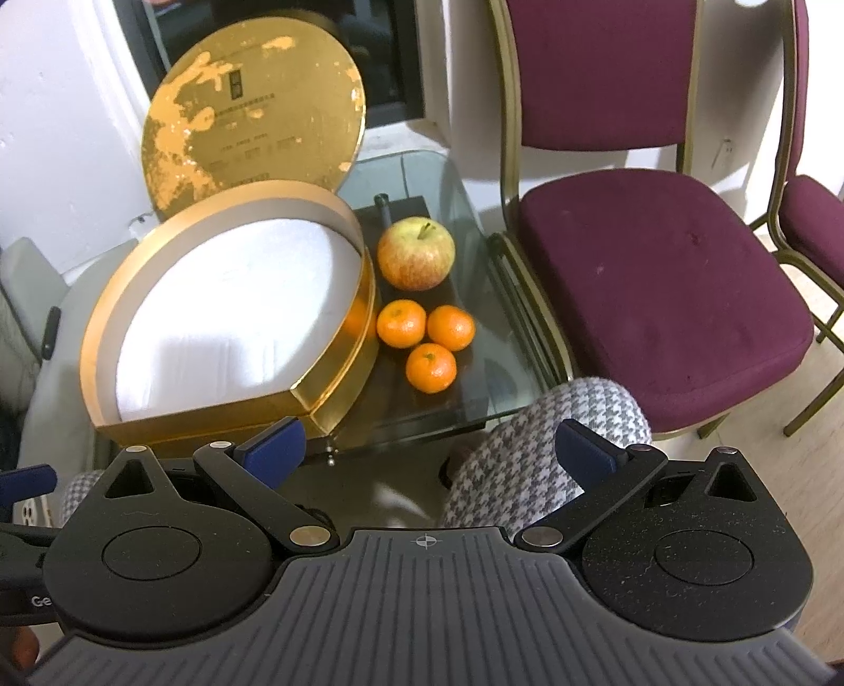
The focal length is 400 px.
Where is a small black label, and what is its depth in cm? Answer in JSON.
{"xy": [236, 84], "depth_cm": 44.2}
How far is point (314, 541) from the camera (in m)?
0.057
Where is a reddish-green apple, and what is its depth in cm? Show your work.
Pixel: (417, 248)
Endpoints: (377, 254), (454, 254)
Span in the image = 454 − 377 = 77 px
True span ≈ 7.9 cm
Depth = focal length × true span / span in the image = 400 × 7.9 / 77 = 41.0 cm
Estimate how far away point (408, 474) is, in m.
0.739
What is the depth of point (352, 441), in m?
0.352
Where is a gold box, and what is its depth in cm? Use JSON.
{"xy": [329, 387], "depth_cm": 32.2}
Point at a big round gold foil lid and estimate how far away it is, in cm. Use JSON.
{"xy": [265, 98], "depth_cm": 45.6}
